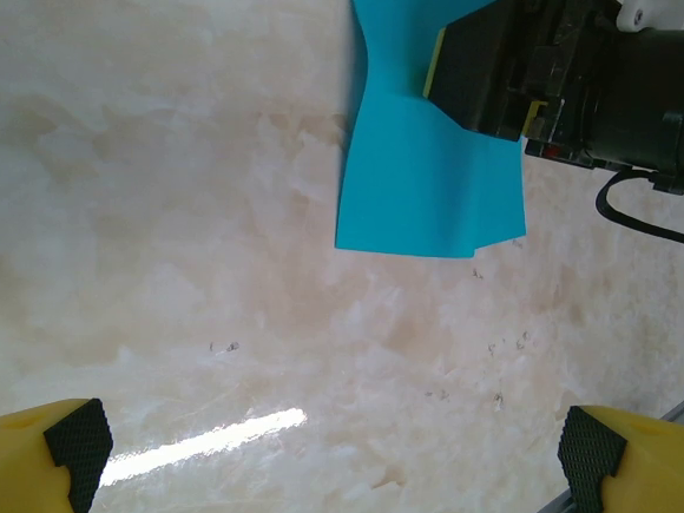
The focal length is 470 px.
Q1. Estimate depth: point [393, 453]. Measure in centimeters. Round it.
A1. Somewhere near 26 cm.

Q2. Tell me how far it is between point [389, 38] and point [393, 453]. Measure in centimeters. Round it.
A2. It comes to 23 cm.

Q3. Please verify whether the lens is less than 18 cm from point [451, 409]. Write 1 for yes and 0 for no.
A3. 0

